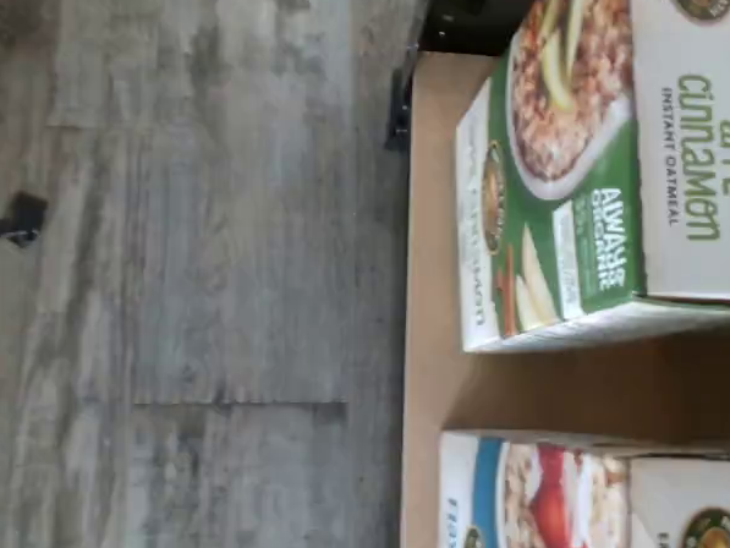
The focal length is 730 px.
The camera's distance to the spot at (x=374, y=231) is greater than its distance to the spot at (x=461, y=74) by 6 cm.
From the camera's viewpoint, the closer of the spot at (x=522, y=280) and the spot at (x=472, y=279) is the spot at (x=522, y=280).
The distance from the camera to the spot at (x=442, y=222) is 41 cm.
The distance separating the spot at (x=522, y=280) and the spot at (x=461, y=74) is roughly 18 cm.
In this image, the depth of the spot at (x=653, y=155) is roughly 20 cm.
